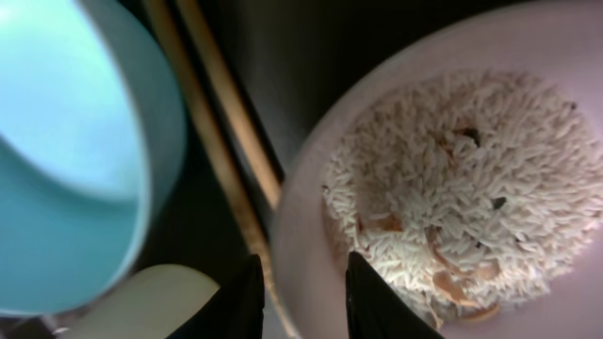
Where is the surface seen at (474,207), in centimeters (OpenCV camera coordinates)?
(6.2, 1.4, 10.7)

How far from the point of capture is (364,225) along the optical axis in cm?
11.7

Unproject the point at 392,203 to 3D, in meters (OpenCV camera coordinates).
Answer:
(0.035, 0.013, 0.113)

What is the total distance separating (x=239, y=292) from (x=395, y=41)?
94mm

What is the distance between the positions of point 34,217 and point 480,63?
7.19 inches

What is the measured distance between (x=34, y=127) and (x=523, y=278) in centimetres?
20.8

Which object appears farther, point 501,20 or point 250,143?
point 250,143

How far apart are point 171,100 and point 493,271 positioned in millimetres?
135

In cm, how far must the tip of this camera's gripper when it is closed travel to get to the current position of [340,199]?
3.5

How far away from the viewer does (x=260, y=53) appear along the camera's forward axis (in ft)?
0.372

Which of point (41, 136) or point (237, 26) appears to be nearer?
point (237, 26)

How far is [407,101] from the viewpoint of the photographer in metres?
0.104

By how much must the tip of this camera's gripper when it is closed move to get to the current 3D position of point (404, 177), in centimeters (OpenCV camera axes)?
(3.8, -3.2, 1.4)

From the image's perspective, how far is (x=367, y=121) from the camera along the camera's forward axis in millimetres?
107

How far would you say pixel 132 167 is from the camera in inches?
5.18

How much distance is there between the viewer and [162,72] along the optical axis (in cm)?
11.0

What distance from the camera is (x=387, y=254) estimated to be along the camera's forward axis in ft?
0.381

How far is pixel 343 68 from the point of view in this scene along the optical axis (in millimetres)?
110

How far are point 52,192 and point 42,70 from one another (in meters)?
0.053

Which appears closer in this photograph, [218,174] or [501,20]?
[501,20]

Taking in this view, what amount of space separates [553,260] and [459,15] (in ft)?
0.305

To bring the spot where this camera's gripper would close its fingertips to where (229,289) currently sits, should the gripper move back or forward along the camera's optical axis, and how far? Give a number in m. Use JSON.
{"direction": "back", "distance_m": 0.021}

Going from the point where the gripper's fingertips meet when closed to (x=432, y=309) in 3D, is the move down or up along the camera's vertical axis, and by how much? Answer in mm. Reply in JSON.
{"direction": "down", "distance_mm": 20}

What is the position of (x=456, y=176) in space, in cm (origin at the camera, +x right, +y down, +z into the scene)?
(5.5, 0.3, 10.5)

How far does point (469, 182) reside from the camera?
10.5 centimetres
